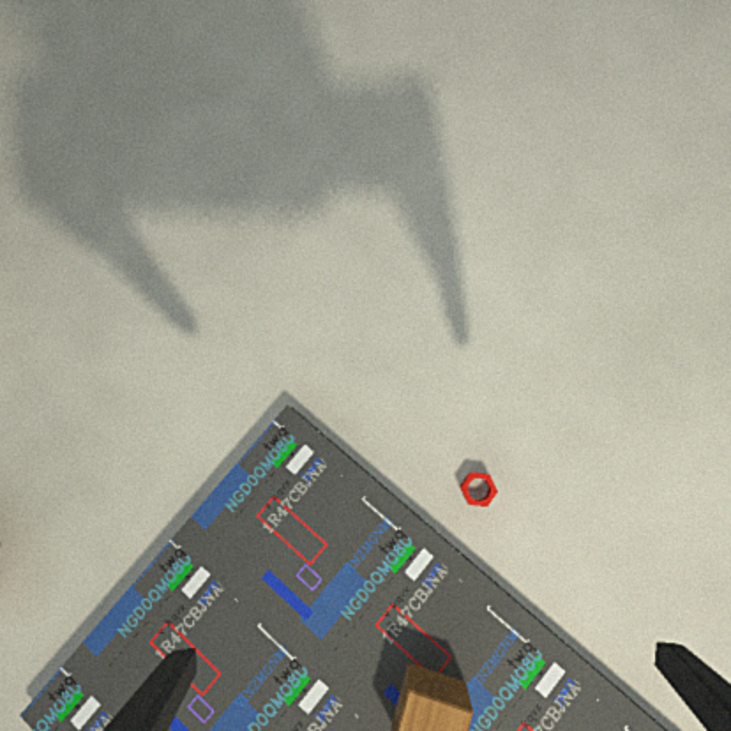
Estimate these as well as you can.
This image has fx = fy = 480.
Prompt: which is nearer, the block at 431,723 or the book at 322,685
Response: Comparing the block at 431,723 with the book at 322,685, the nearer to the camera is the block.

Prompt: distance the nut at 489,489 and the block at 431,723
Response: Straight-line distance, the nut at 489,489 to the block at 431,723: 81 mm.

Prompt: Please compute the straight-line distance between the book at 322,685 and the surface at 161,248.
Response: The estimated distance from the surface at 161,248 to the book at 322,685 is 198 mm.

